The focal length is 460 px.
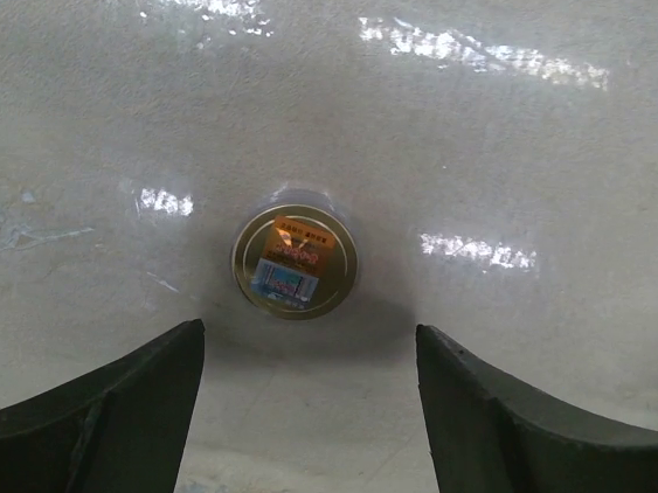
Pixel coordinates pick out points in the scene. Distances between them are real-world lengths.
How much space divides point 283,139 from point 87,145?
57 mm

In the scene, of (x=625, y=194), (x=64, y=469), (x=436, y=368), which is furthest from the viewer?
(x=625, y=194)

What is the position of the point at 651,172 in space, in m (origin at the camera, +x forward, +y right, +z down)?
(0.140, 0.100, -0.023)

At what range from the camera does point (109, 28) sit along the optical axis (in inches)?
4.86

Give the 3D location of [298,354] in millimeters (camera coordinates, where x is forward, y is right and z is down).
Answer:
(158, -11, 38)

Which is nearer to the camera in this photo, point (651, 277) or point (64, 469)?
point (64, 469)

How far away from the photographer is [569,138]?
136 millimetres

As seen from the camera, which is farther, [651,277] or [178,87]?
[651,277]

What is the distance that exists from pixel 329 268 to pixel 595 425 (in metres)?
0.078

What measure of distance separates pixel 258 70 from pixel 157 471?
107mm

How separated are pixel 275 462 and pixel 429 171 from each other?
12.4cm

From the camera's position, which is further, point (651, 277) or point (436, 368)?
point (651, 277)

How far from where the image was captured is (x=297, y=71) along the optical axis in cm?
12.8

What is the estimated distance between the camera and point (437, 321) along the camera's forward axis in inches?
6.12

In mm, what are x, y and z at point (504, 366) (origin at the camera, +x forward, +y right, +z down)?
(162, 63, 43)

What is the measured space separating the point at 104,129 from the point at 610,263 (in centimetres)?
16.4

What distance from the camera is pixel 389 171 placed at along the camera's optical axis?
13.8 centimetres

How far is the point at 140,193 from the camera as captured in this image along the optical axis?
0.453 ft

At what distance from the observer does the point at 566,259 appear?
0.149 metres

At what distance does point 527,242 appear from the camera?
0.147 meters

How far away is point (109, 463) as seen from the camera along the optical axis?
8.4cm

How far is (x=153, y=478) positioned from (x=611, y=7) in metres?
0.170

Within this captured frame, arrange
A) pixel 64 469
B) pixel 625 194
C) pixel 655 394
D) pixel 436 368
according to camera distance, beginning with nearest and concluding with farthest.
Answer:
pixel 64 469 < pixel 436 368 < pixel 625 194 < pixel 655 394
